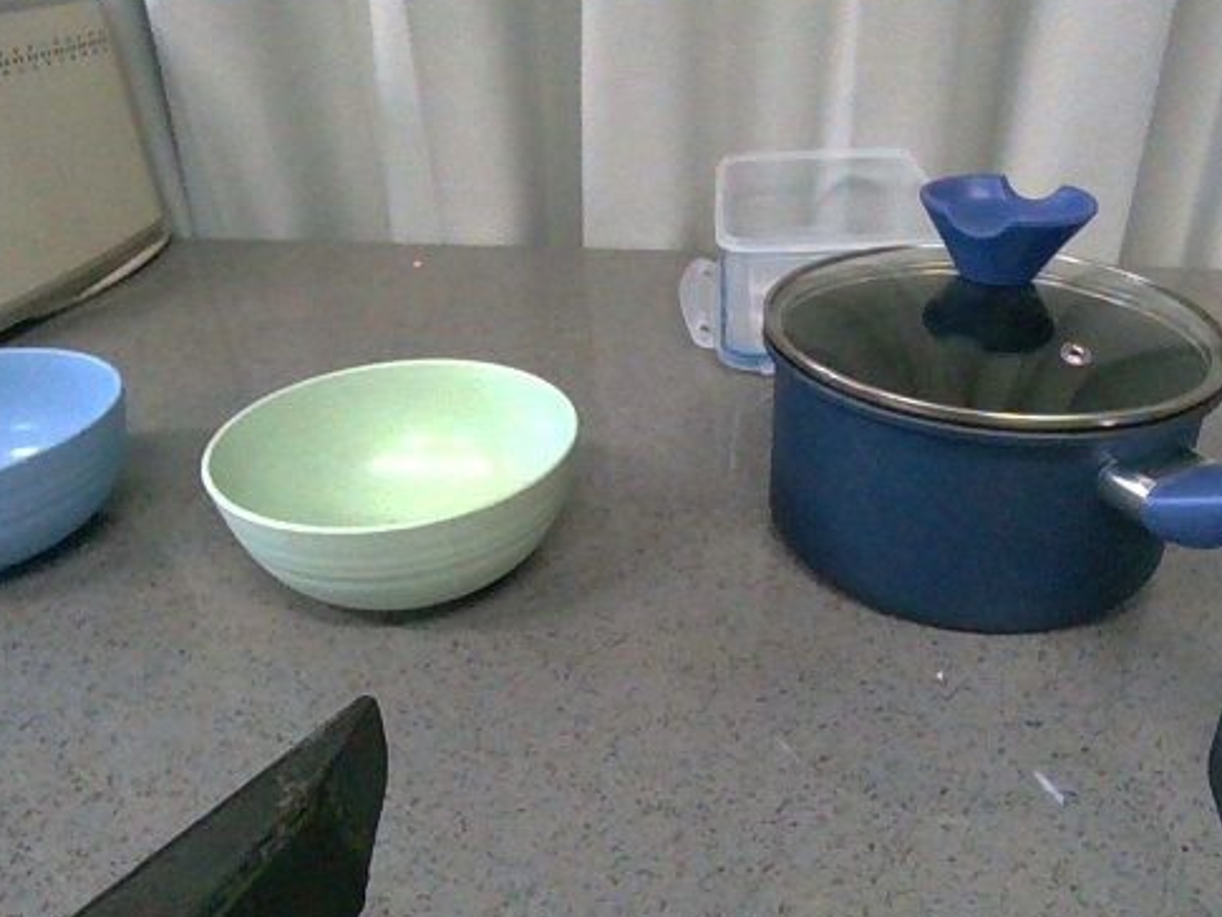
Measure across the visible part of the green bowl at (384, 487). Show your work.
Real size ≈ 12.3 cm
Opposite edges: (205, 484), (568, 484)
Size in pixels = 568 − 205 = 363 px
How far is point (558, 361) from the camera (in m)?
0.568
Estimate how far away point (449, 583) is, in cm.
34.1
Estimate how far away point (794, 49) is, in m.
0.673
